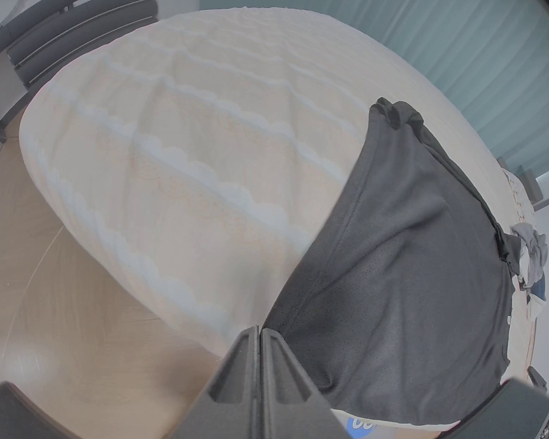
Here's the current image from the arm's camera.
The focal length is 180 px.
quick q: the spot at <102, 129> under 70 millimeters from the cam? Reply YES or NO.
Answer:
NO.
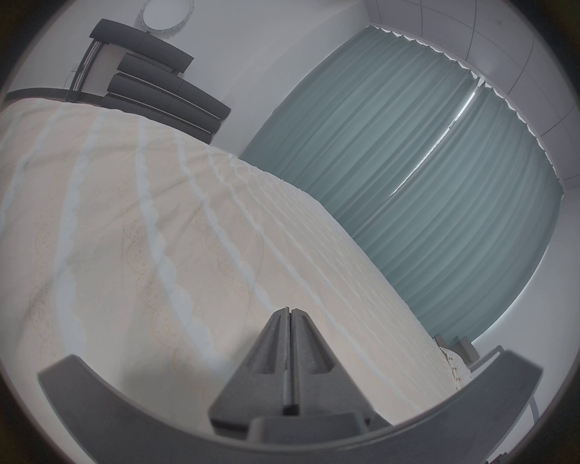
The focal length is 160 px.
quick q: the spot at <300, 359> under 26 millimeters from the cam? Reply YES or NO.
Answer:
NO.
